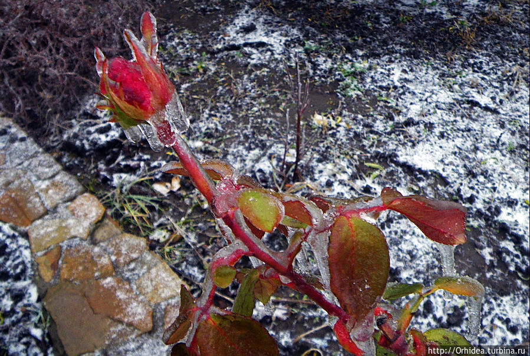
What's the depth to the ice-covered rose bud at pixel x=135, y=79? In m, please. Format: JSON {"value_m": 0.151}
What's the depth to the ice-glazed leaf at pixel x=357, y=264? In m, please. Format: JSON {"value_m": 0.169}
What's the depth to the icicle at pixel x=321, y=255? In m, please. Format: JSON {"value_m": 0.208}
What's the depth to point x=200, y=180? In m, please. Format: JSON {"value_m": 0.179}
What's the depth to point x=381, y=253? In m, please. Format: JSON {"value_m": 0.170}
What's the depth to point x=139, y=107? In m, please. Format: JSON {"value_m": 0.152}
